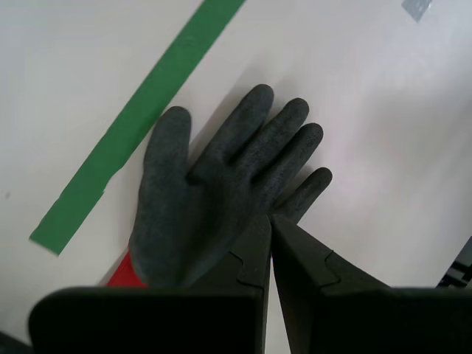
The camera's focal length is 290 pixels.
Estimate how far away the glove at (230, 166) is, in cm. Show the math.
Physical span ~ 14.8 cm
Opposite edges: (134, 223), (300, 126)
Apparent span = sqrt((300 - 134)**2 + (223 - 126)**2) = 192 px
Depth = focal length * physical span / apparent span = 290 * 14.8 / 192 = 22.4 cm
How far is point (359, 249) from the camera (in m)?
0.275
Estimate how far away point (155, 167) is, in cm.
20.6
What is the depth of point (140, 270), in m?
0.220
